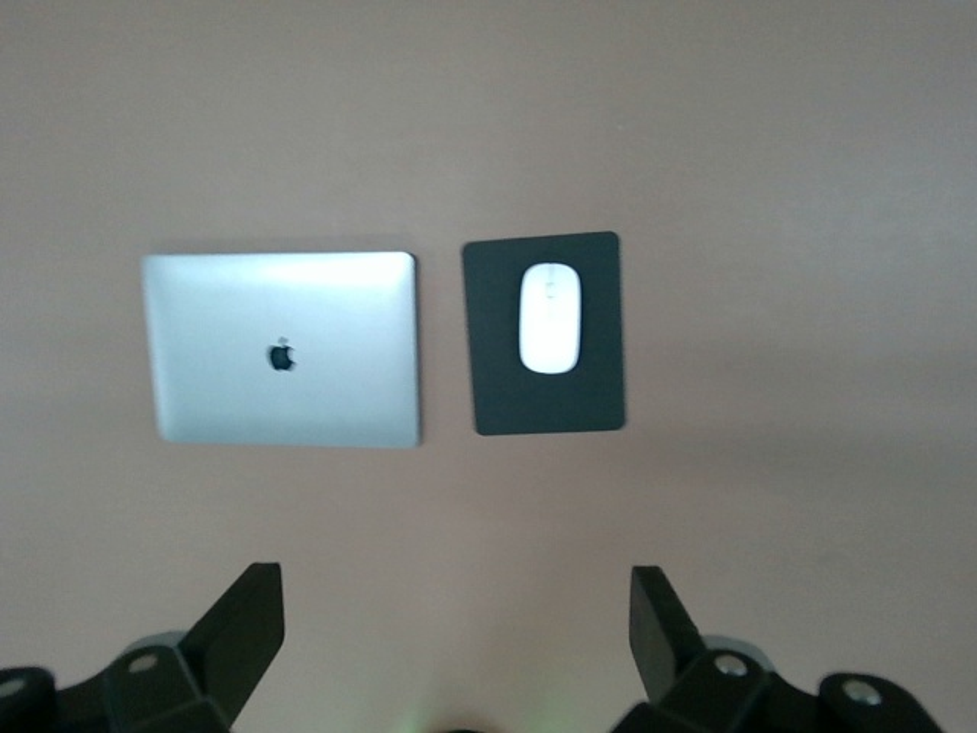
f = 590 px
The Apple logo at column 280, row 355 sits 646 mm from the camera.
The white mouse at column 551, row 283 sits 605 mm from the camera.
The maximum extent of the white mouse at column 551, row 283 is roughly 113 mm.
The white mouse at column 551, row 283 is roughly 61 mm across.
